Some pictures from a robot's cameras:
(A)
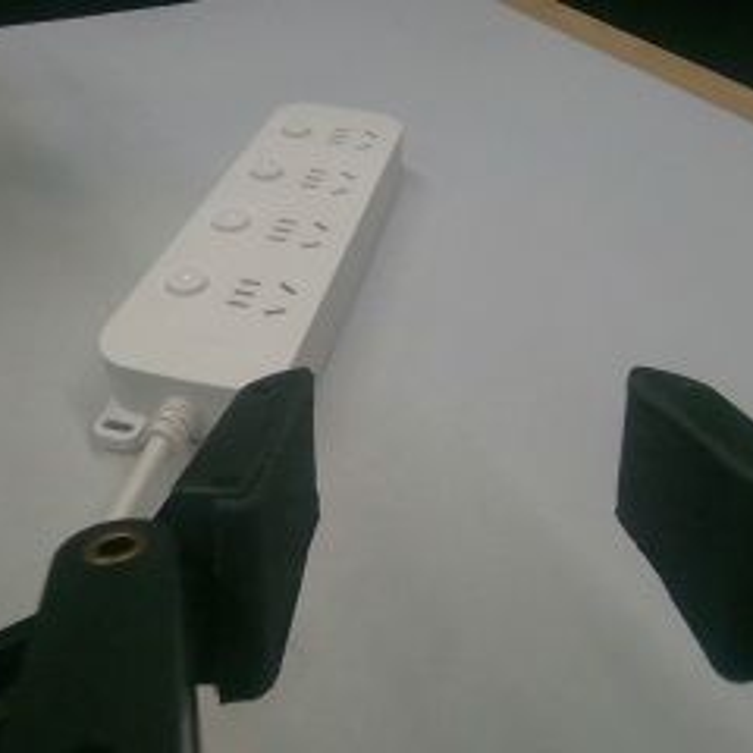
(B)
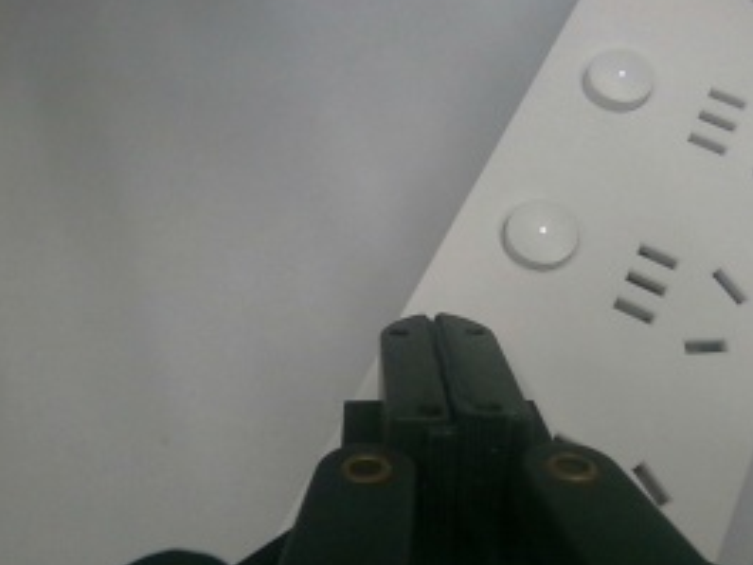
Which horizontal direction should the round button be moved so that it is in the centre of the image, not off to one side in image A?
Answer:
right
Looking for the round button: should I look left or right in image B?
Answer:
right
